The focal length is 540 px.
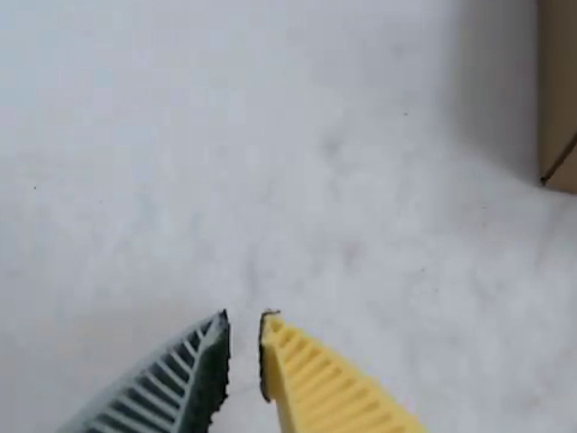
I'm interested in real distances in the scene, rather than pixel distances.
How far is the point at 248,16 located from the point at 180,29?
33 mm

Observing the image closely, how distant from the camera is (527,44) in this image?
9.66 inches

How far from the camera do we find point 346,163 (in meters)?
0.214

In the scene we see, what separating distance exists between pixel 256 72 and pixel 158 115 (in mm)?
47

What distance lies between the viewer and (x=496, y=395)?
17.0 centimetres

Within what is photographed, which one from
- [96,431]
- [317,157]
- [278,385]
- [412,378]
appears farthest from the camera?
[317,157]

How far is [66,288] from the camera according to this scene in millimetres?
188

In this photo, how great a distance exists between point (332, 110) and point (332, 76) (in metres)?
0.019

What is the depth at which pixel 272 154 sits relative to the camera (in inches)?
8.52

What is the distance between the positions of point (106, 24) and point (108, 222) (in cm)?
10.9

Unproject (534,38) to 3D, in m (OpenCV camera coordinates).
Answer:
(0.109, -0.079, 0.247)

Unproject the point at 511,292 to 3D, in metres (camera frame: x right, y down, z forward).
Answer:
(0.076, 0.026, 0.188)

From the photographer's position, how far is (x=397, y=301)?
0.185m

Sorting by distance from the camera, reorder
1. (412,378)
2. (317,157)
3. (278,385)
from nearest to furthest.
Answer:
(278,385), (412,378), (317,157)

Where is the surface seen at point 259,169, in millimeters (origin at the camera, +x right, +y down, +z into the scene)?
(-11, -18, 213)

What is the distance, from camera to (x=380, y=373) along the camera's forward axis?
0.173 meters

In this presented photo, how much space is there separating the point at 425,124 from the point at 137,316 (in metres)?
0.135

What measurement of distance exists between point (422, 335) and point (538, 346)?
0.120ft

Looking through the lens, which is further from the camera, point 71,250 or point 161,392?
point 71,250

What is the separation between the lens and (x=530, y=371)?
174 millimetres

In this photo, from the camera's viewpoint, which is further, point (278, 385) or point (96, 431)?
point (278, 385)

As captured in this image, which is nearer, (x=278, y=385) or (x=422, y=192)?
(x=278, y=385)

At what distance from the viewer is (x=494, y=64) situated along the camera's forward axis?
240mm
